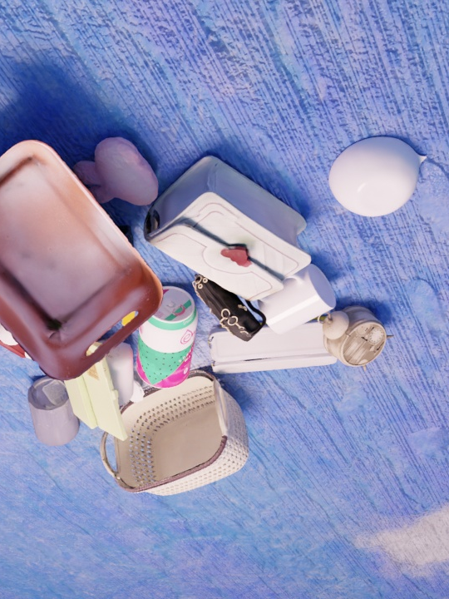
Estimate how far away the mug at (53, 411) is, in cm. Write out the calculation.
Endpoints: (36, 379), (64, 444)
Physical size ≈ 12.8 cm
Size in the image = √((64 − 36)² + (444 − 379)²) = 71 px
Focal length ≈ 760 px
Depth = focal length × physical size ÷ size in the image = 760 × 12.8 ÷ 71 = 137.0 cm
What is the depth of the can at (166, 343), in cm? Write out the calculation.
Endpoints: (174, 286), (157, 388)
Physical size ≈ 16.2 cm
Size in the image = √((174 − 157)² + (388 − 286)²) = 103 px
Depth = focal length × physical size ÷ size in the image = 760 × 16.2 ÷ 103 = 119.5 cm
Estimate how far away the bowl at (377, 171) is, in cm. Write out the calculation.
Endpoints: (328, 176), (418, 176)
Physical size ≈ 11.7 cm
Size in the image = 418 − 328 = 90 px
Depth = focal length × physical size ÷ size in the image = 760 × 11.7 ÷ 90 = 98.8 cm
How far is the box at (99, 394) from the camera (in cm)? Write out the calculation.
Endpoints: (98, 361), (124, 440)
Physical size ≈ 13.5 cm
Size in the image = √((124 − 98)² + (440 − 361)²) = 83 px
Depth = focal length × physical size ÷ size in the image = 760 × 13.5 ÷ 83 = 123.6 cm
